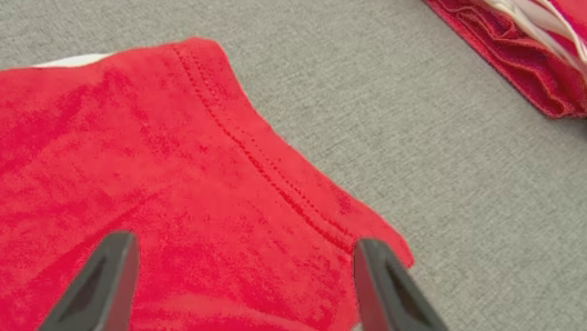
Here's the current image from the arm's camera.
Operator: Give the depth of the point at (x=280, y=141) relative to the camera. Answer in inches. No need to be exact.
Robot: Around 8 in
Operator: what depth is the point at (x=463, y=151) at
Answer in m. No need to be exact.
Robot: Around 0.25 m
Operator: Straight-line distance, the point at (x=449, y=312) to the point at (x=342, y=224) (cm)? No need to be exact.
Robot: Around 5 cm
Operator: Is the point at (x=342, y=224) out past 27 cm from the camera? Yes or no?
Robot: No
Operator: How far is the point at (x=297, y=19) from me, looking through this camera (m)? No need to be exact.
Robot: Around 0.27 m
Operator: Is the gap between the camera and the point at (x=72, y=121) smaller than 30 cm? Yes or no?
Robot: Yes
